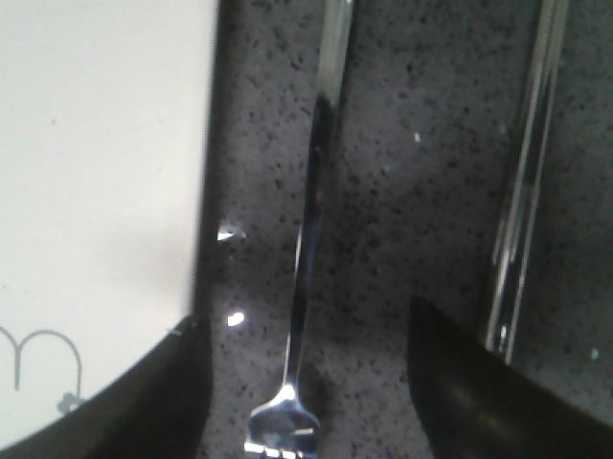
Guess how far the surface at [202, 34] is from the lens. Answer in centimeters. No need to be exact.
15 cm
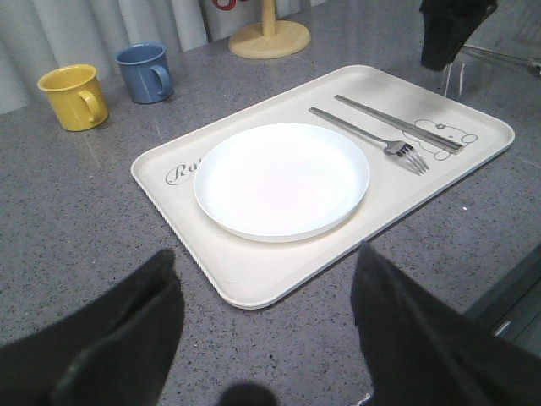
Guess how far the surface at [407, 365] is from the lens. Answer in centimeters. No need to be exact.
8 cm
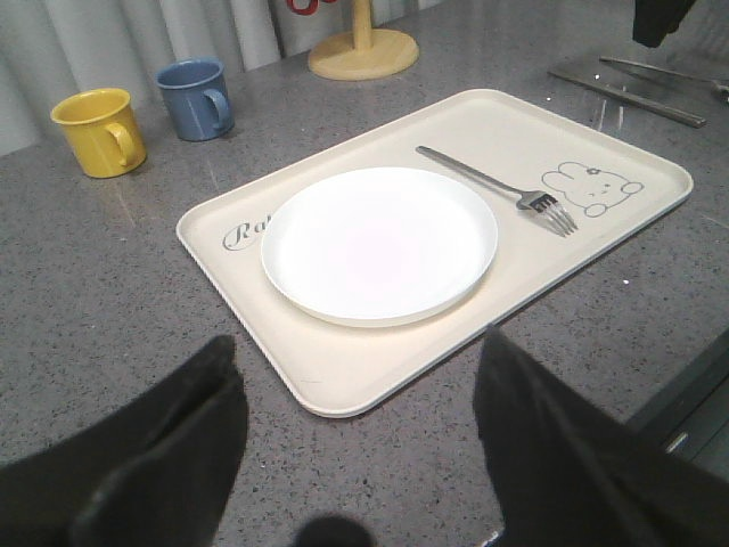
Guess how far the surface at [374, 418] is from the lens. Answer in centimeters. No need to be exact.
33 cm
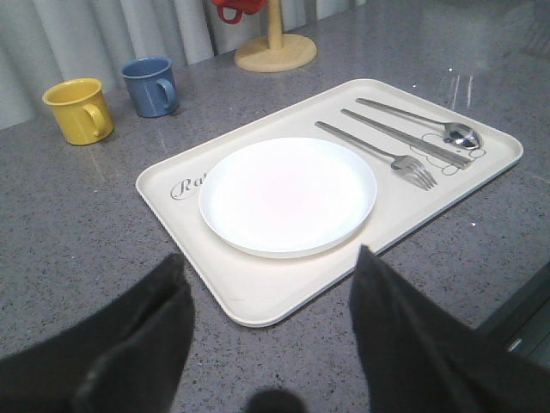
Guess how far the surface at [461, 24] is from the lens. Answer in centimeters. No need to be exact.
79 cm
